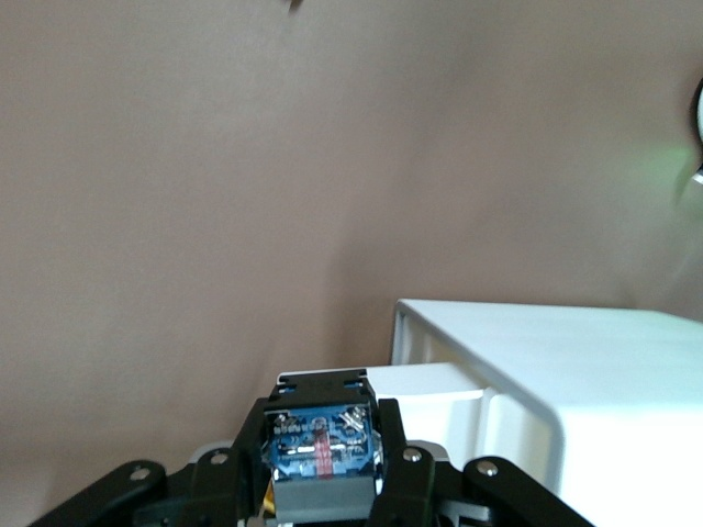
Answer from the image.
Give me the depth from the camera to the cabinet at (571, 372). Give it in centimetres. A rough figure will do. I'd say 29 centimetres.
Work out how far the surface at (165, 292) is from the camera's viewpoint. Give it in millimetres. 439 millimetres or so.
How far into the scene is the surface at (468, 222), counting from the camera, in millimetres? Depth: 498 millimetres.
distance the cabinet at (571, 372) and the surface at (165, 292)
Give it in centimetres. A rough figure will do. Approximately 38 centimetres.
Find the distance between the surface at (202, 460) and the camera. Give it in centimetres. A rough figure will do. The surface at (202, 460) sits about 12 centimetres away.
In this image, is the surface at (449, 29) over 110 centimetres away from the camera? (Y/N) N.
